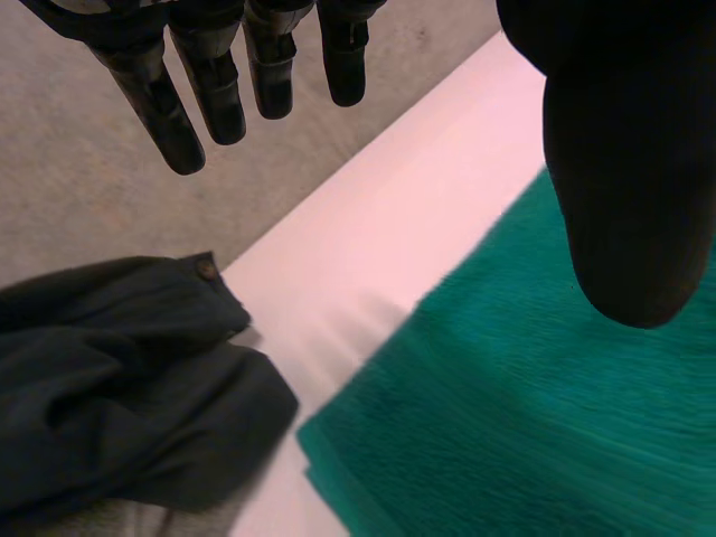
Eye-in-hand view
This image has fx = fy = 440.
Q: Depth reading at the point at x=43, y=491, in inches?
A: Approx. 7 inches
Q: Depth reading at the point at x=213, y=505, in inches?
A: Approx. 10 inches
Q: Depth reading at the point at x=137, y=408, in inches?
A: Approx. 10 inches
